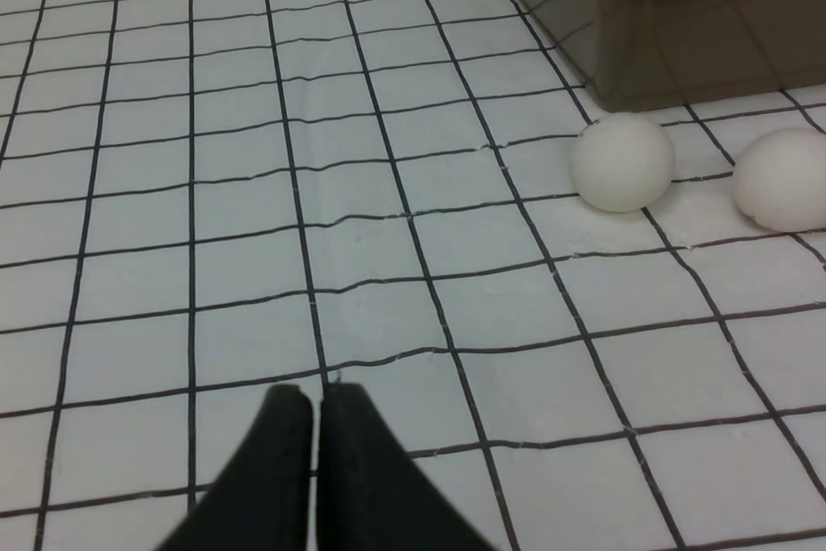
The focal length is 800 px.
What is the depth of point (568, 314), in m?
0.296
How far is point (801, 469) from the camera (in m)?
0.247
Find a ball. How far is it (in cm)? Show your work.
Location: (625, 146)
Edge pixels: (622, 113), (622, 211)
Size in the image = 211 − 113 = 98 px
Physical size ≈ 3.9 cm
Distance = focal length × physical size / size in the image = 800 × 3.9 / 98 = 31.8 cm
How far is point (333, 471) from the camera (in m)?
0.094
